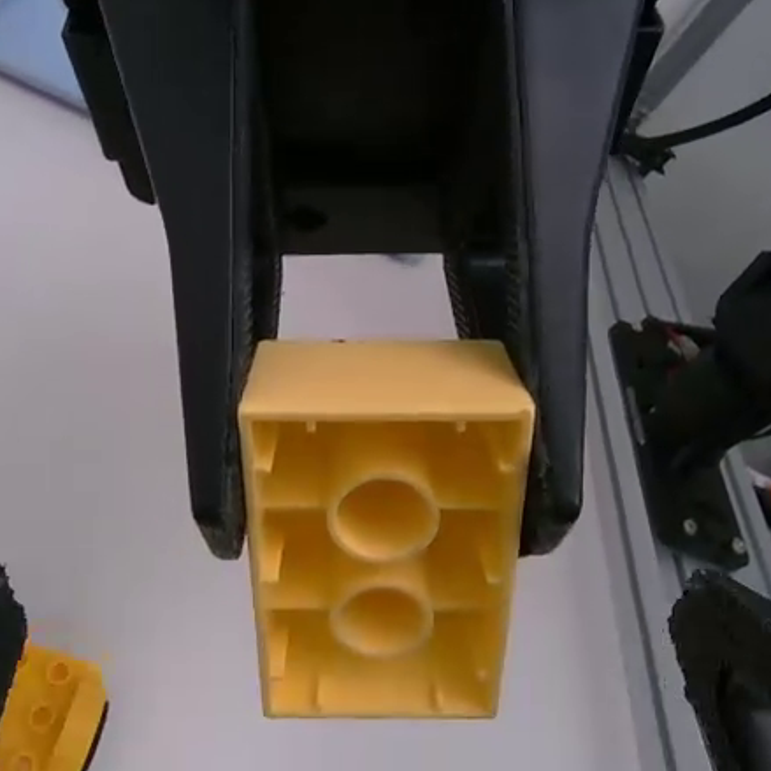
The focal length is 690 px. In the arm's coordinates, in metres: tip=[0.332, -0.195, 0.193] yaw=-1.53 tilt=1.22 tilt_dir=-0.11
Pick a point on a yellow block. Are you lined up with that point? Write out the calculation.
Yellow block: at (381, 536)
Spot straight below the gripper: (345, 606)
Error right in the picture ≈ -0.003 m
Error up in the picture ≈ 0.000 m
Picture right, in the arm's axes = (cos(yaw), sin(yaw)) = (cos(-1.53), sin(-1.53)) = (0.041, -0.999)
Picture up, in the arm's axes = (-sin(yaw), cos(yaw)) = (0.999, 0.041)
Move = error right × picture right + error up × picture up = -0.003 × (0.041, -0.999) + 0.000 × (0.999, 0.041) = (0.000, 0.003) m
New position = tip + move = (0.332, -0.195) + (0.000, 0.003) = (0.332, -0.192) m
Length of the move = √(0.000² + 0.003²) = 0.003 m
Lined up (within 0.02 m)? 0.003 < 0.02, so yes
